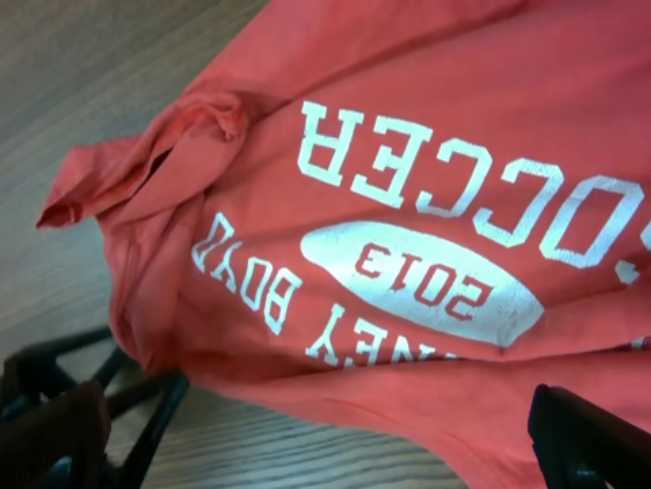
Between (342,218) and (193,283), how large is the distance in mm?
122

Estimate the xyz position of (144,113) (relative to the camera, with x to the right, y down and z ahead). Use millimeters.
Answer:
(-136, -98, 330)

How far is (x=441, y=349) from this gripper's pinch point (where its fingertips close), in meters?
0.178

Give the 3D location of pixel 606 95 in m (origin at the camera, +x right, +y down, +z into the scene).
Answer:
(0.147, -0.078, 0.227)

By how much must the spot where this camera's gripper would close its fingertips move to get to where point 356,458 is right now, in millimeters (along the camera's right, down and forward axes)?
(20, 106, 195)

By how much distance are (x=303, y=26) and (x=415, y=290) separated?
0.182 meters

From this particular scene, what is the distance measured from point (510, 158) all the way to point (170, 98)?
0.778 feet

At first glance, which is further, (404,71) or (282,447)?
(282,447)

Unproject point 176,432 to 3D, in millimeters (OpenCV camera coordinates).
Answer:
(-114, 145, 339)

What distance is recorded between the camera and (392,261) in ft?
0.890

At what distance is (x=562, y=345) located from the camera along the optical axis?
8.96 inches

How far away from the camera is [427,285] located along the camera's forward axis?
264 mm

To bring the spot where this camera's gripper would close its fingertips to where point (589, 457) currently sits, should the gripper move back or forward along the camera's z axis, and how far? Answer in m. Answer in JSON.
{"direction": "back", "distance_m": 0.019}

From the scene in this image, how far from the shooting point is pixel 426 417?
0.836ft

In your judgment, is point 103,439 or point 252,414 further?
point 252,414

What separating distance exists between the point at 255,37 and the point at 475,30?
0.460 feet

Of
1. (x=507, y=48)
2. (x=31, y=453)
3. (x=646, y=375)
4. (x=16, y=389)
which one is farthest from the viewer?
(x=16, y=389)

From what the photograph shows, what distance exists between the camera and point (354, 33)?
10.66 inches

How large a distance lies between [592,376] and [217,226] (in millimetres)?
246

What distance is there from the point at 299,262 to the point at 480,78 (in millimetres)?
157

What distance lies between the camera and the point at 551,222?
0.239 m

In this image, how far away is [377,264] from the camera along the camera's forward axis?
0.274 meters

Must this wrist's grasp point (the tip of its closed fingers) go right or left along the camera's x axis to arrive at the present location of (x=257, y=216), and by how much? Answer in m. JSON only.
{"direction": "left", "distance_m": 0.047}

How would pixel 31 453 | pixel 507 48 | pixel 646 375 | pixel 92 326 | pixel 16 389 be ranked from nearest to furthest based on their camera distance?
pixel 31 453 → pixel 646 375 → pixel 507 48 → pixel 16 389 → pixel 92 326

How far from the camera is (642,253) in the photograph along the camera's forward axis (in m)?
0.226

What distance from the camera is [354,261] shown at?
0.279m

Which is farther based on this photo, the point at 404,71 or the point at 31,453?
the point at 404,71
